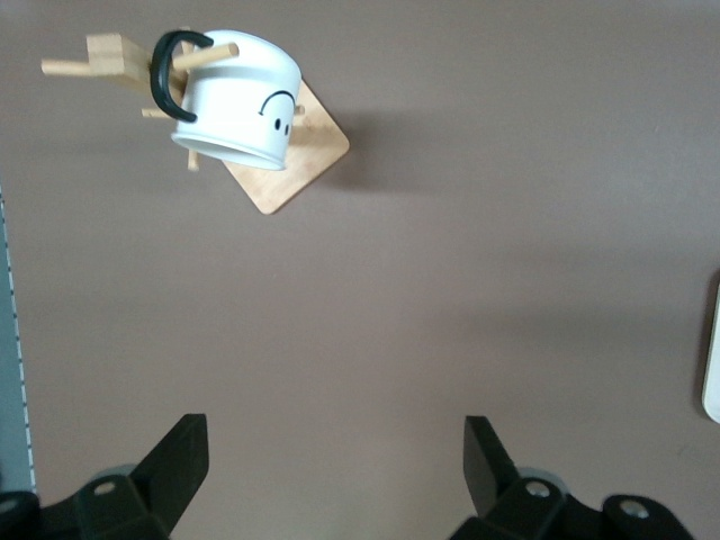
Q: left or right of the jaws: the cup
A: left
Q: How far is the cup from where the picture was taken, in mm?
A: about 326 mm
